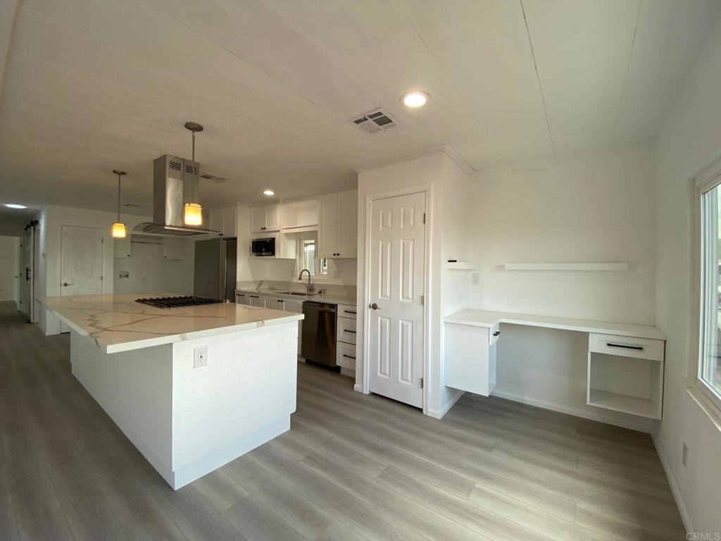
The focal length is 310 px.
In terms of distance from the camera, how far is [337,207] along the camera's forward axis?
420 centimetres

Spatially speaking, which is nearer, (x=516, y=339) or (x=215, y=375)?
(x=215, y=375)

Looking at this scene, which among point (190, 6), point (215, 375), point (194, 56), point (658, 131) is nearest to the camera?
point (190, 6)

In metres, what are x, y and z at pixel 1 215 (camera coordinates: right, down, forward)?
(-7.67, -1.16, 6.53)

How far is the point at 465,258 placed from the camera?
10.8 ft

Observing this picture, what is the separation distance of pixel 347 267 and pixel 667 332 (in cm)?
342

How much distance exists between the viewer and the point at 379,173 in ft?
10.3

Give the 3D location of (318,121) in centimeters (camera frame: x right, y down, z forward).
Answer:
(-31, -111, 228)

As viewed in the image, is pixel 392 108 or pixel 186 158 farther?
pixel 186 158

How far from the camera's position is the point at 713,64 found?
139 cm

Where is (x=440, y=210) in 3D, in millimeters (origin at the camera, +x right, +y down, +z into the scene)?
(720, -536, 2756)

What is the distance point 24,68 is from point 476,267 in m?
3.53

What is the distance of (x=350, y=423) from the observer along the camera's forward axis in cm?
262

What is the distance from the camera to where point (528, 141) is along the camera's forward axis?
102 inches

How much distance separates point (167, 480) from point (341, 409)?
142 cm

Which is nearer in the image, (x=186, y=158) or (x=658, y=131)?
(x=658, y=131)

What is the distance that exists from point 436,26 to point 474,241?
7.58 ft

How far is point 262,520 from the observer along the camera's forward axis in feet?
5.27

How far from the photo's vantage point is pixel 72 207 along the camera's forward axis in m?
5.61

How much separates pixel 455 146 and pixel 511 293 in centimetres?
157

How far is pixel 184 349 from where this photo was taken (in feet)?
5.95

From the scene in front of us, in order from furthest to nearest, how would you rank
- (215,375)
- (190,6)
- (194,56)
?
(215,375)
(194,56)
(190,6)

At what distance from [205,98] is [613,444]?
12.7ft
